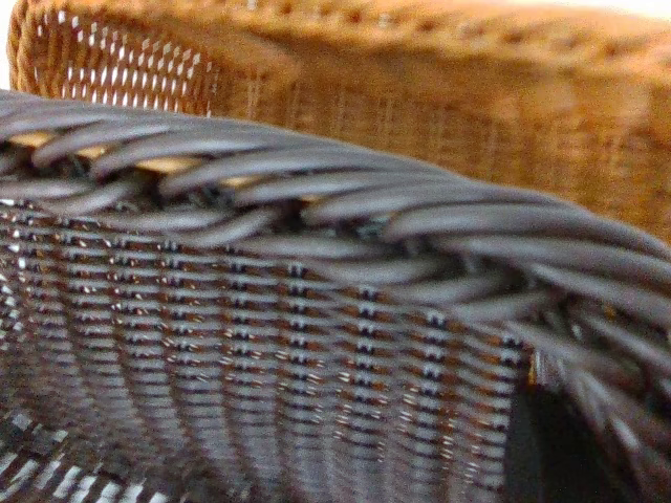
### Depth reading at the spot at pixel (652, 381) in inches? Leave out the unit.
4.2

### What depth would a depth sensor at the camera report for the spot at pixel (521, 416) in inches? Leave out the unit.
4.4

### Let me check the distance from the spot at pixel (521, 416) to the spot at pixel (652, 381). Answer in inches. Leave out the unit.
0.9

